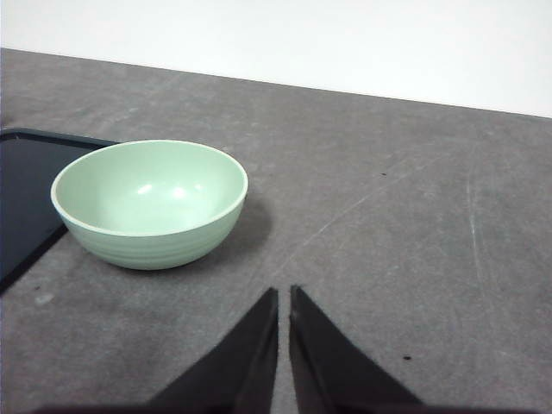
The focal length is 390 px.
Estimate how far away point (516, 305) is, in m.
0.295
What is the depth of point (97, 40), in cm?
69.0
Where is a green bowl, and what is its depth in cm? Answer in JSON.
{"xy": [149, 203], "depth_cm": 35.5}
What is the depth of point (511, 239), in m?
0.366
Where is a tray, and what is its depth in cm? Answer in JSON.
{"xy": [21, 194], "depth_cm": 35.1}
